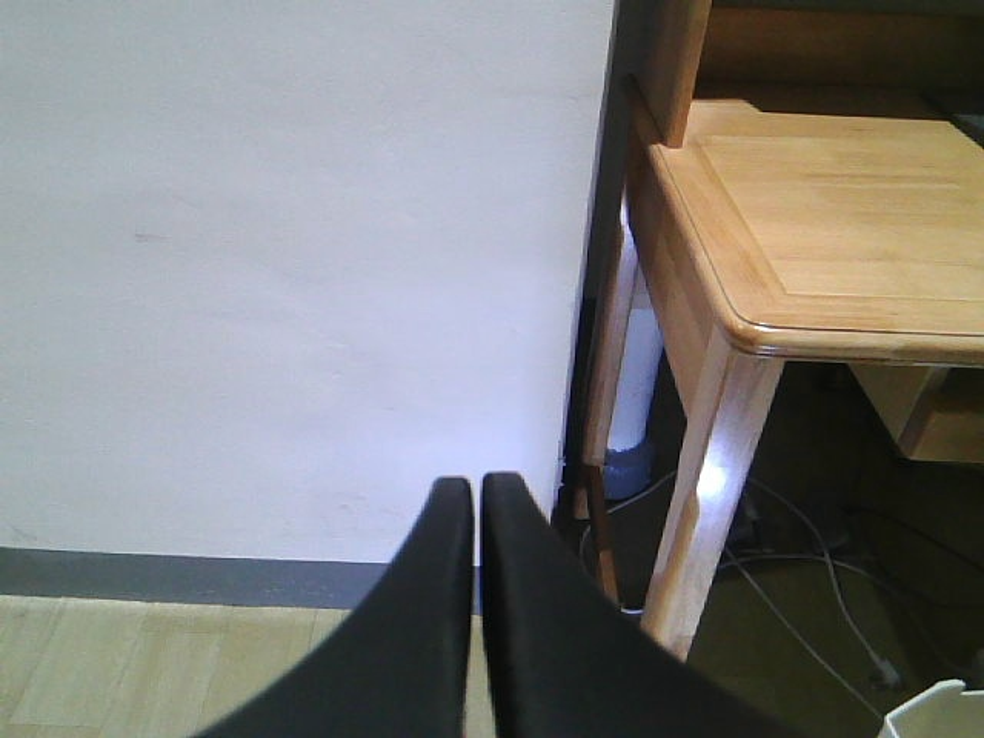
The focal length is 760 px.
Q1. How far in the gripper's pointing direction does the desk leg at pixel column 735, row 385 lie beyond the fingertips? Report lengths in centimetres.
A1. 37.7cm

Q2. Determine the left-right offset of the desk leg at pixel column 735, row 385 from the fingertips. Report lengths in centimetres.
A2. right: 18.6cm

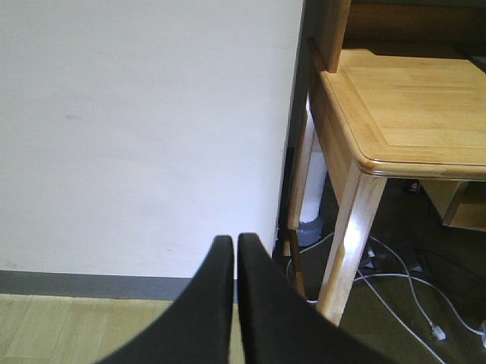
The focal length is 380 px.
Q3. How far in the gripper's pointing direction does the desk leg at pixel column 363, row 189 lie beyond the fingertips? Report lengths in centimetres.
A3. 37.6cm

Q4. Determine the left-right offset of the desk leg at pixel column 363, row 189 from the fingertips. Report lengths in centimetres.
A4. right: 18.6cm

